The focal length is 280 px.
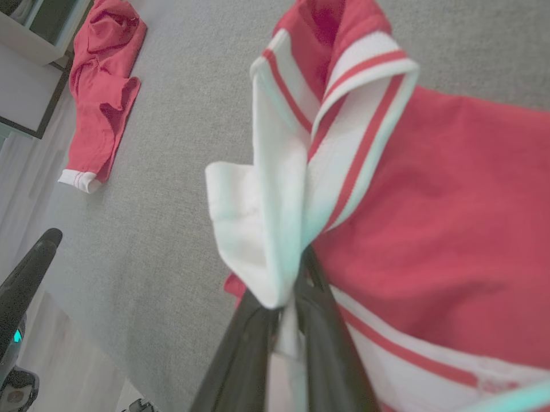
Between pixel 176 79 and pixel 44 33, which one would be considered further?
pixel 44 33

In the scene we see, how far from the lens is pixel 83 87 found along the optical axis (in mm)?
395

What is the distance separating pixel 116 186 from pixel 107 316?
0.13 metres

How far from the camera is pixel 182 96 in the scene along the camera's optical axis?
0.891 ft

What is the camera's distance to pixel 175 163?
0.810ft

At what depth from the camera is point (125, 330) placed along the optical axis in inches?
9.66

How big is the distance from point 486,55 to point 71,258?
16.75 inches

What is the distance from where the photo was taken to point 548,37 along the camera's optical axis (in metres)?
0.12

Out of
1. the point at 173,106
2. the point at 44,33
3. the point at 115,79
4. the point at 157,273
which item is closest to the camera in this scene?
the point at 157,273

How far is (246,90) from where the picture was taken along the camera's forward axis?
0.717 feet

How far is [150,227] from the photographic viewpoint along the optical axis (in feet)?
0.81

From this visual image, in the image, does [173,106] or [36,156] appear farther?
[36,156]

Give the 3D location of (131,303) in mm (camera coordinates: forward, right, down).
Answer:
(244, -127, 86)

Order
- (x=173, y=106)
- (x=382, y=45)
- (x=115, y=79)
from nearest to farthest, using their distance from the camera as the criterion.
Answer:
(x=382, y=45), (x=173, y=106), (x=115, y=79)

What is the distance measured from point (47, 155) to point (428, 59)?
2097 millimetres

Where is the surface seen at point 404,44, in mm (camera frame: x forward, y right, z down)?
(154, 69, -87)

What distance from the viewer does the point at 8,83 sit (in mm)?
1677

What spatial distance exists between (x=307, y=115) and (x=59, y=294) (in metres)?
0.41

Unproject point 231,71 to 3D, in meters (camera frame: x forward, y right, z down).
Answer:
(0.238, -0.035, -0.108)

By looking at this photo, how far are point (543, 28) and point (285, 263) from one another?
0.15 m

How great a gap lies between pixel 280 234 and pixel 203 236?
0.448ft

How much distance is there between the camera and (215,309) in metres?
0.18

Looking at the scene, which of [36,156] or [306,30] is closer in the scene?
[306,30]
